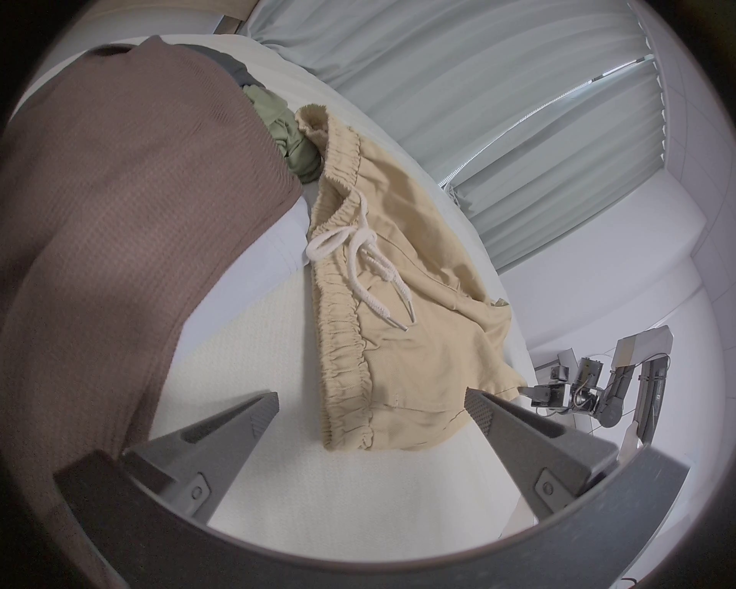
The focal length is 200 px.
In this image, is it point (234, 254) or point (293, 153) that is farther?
point (293, 153)

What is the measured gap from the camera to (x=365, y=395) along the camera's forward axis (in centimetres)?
11.1

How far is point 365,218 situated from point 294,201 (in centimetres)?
5.1

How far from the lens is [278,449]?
0.074 m

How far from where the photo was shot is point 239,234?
0.265 feet

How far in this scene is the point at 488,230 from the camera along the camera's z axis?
1532 mm

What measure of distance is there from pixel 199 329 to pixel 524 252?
235.2 cm

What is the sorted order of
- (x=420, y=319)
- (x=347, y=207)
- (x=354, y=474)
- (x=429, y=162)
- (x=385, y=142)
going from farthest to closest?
1. (x=429, y=162)
2. (x=385, y=142)
3. (x=420, y=319)
4. (x=347, y=207)
5. (x=354, y=474)

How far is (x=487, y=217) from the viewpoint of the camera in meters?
1.422

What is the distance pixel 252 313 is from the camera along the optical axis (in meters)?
0.095

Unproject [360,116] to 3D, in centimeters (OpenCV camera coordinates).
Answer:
(-3.0, -73.2, 64.6)

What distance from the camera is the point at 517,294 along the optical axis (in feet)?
5.944

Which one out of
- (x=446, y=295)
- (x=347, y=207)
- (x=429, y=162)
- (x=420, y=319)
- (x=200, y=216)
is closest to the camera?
(x=200, y=216)

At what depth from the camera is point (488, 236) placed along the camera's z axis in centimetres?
155.3

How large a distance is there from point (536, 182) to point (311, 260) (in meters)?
1.813

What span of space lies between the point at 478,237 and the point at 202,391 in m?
1.521

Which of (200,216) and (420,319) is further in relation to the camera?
(420,319)

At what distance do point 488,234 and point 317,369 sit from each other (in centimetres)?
189.4

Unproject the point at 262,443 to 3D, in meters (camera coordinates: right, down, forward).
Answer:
(-0.049, 0.069, 0.071)

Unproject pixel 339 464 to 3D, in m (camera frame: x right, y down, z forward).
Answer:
(-0.016, 0.094, 0.088)

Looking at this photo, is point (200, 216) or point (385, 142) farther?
point (385, 142)

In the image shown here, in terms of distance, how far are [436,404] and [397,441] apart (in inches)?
2.10

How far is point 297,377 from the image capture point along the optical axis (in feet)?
0.324
